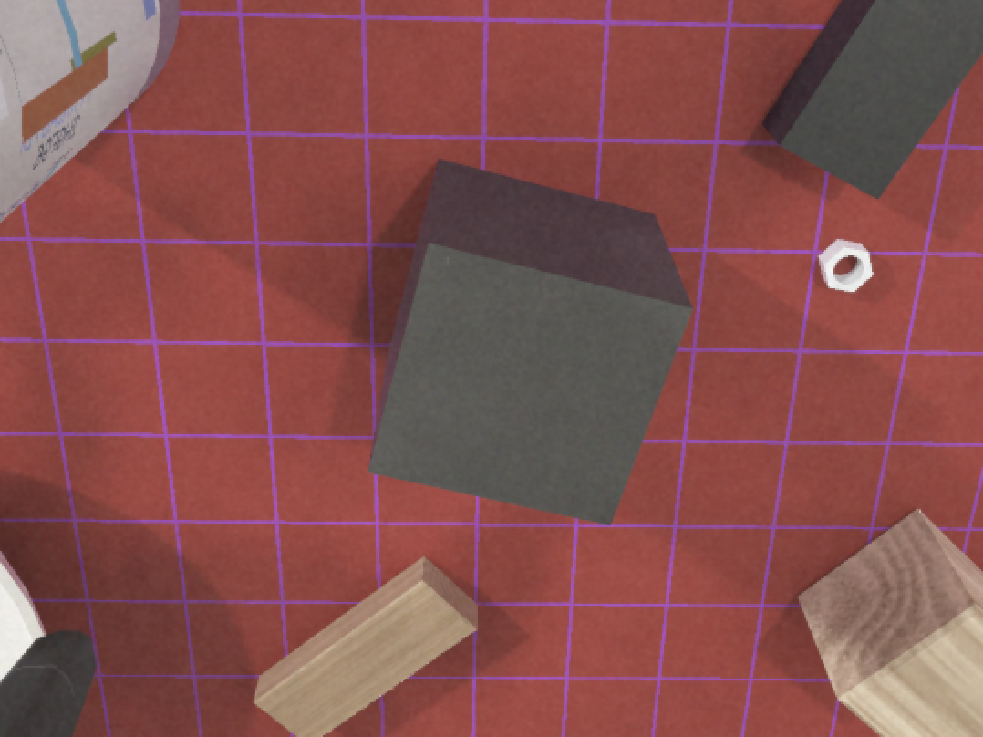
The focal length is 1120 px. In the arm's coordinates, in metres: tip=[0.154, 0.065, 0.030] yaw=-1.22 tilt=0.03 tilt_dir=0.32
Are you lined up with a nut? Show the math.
Nut: at (850, 278)
Spot straight below the gripper: (541, 280)
Error right in the image ≈ 0.071 m
Error up in the image ≈ -0.019 m
Image right, in the arm's axes = (cos(yaw), sin(yaw)) = (cos(-1.22), sin(-1.22)) = (0.344, -0.939)
Image up, in the arm's axes = (-sin(yaw), cos(yaw)) = (0.939, 0.344)
Move = error right · image right + error up · image up = 0.071 · (0.344, -0.939) + (-0.019) · (0.939, 0.344) = (0.007, -0.073) m
Target = tip + move = (0.154, 0.065) + (0.007, -0.073) = (0.161, -0.008) m
Distance to move = √(0.007² + (-0.073)²) = 0.073 m
Lined up (within 0.02 m)? 0.073 ≥ 0.02, so no
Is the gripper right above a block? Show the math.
Block: at (527, 345)
Spot straight below the gripper: (541, 280)
Error right in the image ≈ -0.002 m
Error up in the image ≈ -0.012 m
Image right, in the arm's axes = (cos(yaw), sin(yaw)) = (cos(-1.22), sin(-1.22)) = (0.344, -0.939)
Image up, in the arm's axes = (-sin(yaw), cos(yaw)) = (0.939, 0.344)
Move = error right · image right + error up · image up = -0.002 · (0.344, -0.939) + (-0.012) · (0.939, 0.344) = (-0.012, -0.002) m
Target = tip + move = (0.154, 0.065) + (-0.012, -0.002) = (0.142, 0.063) m
Distance to move = √((-0.012)² + (-0.002)²) = 0.012 m
Lined up (within 0.02 m)? 0.012 < 0.02, so yes
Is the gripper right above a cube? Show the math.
Cube: at (927, 641)
Spot straight below the gripper: (541, 280)
Error right in the image ≈ 0.086 m
Error up in the image ≈ -0.091 m
Image right, in the arm's axes = (cos(yaw), sin(yaw)) = (cos(-1.22), sin(-1.22)) = (0.344, -0.939)
Image up, in the arm's axes = (-sin(yaw), cos(yaw)) = (0.939, 0.344)
Move = error right · image right + error up · image up = 0.086 · (0.344, -0.939) + (-0.091) · (0.939, 0.344) = (-0.056, -0.112) m
Target = tip + move = (0.154, 0.065) + (-0.056, -0.112) = (0.098, -0.047) m
Distance to move = √((-0.056)² + (-0.112)²) = 0.125 m
Lined up (within 0.02 m)? 0.125 ≥ 0.02, so no
